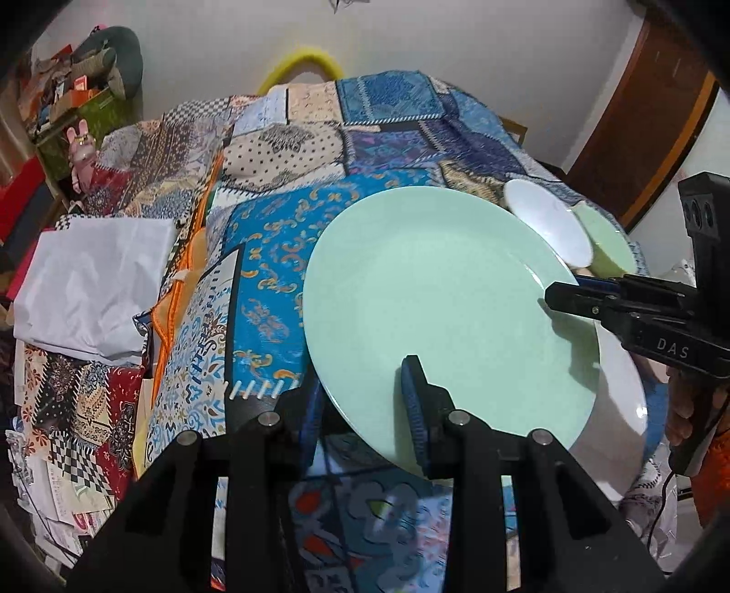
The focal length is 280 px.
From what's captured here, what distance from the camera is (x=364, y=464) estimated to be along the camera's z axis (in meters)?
0.166

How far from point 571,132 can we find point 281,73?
2.131 m

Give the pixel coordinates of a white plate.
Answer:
(625, 410)

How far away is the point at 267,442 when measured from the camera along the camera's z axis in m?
0.067

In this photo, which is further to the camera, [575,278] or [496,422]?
[575,278]

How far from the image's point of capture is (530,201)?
1.037ft

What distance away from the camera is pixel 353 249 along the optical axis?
5.60 inches

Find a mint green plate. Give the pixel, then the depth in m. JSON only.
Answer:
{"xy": [437, 310], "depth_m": 0.147}

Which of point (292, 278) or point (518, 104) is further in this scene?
point (518, 104)

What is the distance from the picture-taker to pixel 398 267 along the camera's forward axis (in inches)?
5.89

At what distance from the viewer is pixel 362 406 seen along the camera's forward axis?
0.108m

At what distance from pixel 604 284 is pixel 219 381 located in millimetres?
284

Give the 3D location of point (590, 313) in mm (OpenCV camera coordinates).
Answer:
(133, 11, 127)

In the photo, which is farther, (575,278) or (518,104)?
(518,104)

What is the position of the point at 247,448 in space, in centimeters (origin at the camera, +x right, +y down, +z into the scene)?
(-3.1, 4.1, 6.1)

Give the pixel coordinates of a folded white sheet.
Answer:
[95,283]

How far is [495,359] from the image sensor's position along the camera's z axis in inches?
5.59

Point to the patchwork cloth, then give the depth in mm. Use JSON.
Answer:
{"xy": [273, 255], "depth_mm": 239}

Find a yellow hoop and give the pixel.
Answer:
(298,58)

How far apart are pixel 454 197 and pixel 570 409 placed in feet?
0.513

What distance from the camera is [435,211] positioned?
0.166m

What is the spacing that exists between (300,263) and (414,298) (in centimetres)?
13.0
